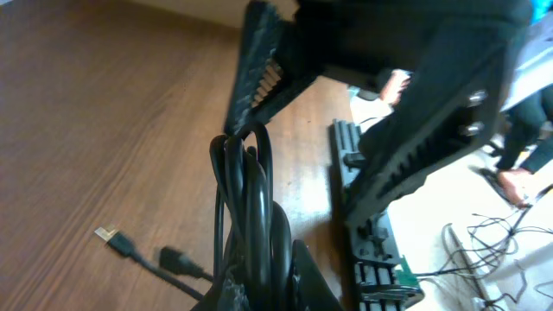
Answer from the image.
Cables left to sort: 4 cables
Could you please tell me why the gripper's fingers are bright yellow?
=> The gripper's fingers are actually black, not bright yellow.
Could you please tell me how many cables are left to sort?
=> There are 4 cables left to sort.
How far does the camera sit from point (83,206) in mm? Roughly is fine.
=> 349 mm
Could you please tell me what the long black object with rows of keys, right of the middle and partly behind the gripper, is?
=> A computer keyboard
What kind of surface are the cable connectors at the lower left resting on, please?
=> They are resting on a brown wooden-looking tabletop.
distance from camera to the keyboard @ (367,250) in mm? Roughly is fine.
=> 372 mm
